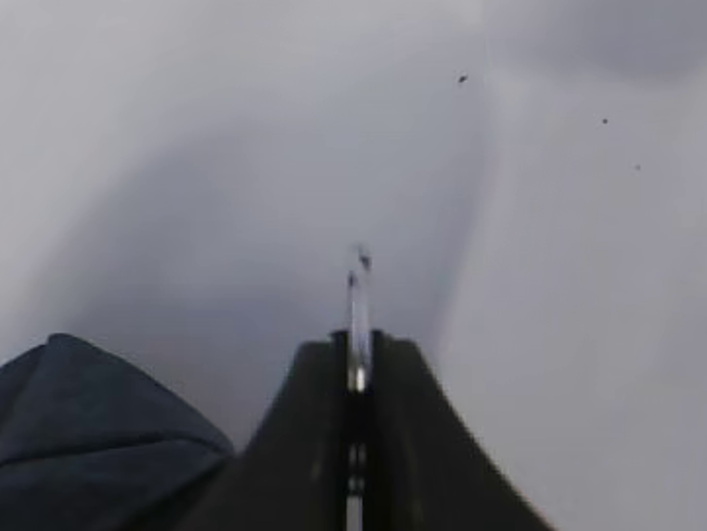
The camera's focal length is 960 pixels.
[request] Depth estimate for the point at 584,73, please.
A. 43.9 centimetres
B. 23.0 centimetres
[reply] B.
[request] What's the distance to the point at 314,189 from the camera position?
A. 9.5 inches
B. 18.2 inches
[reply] A.
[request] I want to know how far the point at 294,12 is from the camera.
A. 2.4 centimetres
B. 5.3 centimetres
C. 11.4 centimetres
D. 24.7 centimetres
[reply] D.
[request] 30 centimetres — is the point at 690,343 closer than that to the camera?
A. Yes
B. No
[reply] A.
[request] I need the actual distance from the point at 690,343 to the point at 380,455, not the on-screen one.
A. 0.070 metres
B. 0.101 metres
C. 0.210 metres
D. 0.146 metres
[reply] D.
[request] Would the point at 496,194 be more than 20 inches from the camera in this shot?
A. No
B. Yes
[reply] A.
